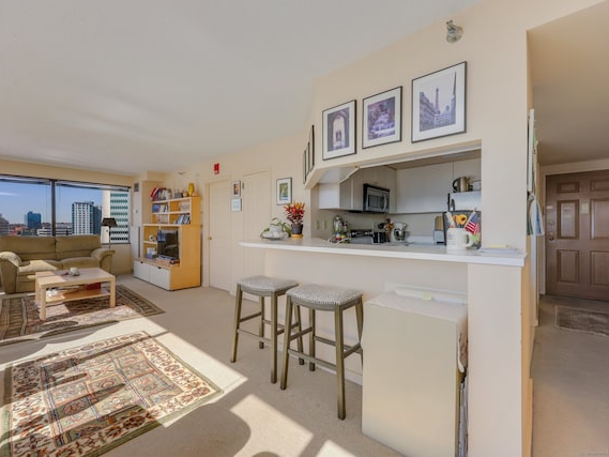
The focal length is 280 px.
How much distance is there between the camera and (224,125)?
341cm

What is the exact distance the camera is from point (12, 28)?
1661 millimetres

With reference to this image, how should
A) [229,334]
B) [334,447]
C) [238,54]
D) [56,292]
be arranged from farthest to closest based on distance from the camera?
1. [56,292]
2. [229,334]
3. [238,54]
4. [334,447]

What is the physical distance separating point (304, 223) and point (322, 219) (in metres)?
0.29

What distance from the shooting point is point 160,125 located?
11.0ft

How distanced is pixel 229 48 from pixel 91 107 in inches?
73.9

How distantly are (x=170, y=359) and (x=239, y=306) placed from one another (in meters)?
0.77

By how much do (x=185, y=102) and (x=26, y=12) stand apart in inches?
49.8

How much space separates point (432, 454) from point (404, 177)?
158 inches

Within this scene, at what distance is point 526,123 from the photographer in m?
1.44

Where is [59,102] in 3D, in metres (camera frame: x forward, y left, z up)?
(2.66, 2.38, 1.23)

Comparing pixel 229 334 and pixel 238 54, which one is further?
pixel 229 334

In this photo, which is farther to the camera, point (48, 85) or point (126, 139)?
point (126, 139)

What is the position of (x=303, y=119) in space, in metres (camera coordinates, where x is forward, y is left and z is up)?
(3.25, 0.02, 1.25)

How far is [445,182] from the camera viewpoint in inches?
168

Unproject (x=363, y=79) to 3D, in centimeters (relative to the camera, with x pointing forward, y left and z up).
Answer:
(206, -42, 108)

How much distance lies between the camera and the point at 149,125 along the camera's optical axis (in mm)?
3350

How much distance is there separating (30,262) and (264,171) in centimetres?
441

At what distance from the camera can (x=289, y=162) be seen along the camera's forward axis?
12.8 feet

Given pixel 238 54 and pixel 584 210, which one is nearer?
pixel 238 54

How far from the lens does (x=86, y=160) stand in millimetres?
5022

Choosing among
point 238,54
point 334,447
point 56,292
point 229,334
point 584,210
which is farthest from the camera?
point 584,210

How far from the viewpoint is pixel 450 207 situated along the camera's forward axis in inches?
147
